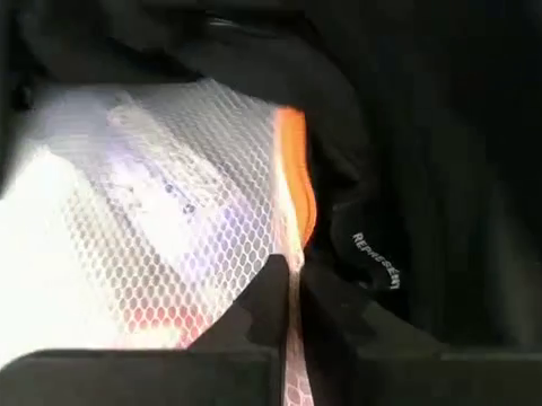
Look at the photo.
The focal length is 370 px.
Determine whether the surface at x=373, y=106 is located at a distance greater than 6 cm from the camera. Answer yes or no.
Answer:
Yes
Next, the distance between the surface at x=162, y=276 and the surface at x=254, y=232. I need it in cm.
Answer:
Around 3.9 cm
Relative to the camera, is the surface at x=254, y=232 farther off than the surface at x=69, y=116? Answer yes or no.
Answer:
No
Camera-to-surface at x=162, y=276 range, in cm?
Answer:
Around 13.3 cm
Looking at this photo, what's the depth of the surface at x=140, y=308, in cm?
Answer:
Around 13.0 cm
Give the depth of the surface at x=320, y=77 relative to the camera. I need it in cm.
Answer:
Around 13.6 cm
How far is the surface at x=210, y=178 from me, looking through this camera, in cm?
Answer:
Around 13.6 cm
